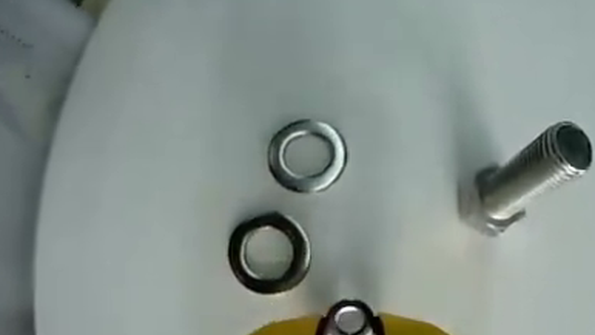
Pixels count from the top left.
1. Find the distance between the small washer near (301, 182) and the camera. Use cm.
14.4
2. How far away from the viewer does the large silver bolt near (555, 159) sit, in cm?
8.3
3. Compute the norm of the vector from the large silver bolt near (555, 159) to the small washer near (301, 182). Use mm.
102
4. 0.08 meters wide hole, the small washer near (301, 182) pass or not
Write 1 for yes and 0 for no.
1
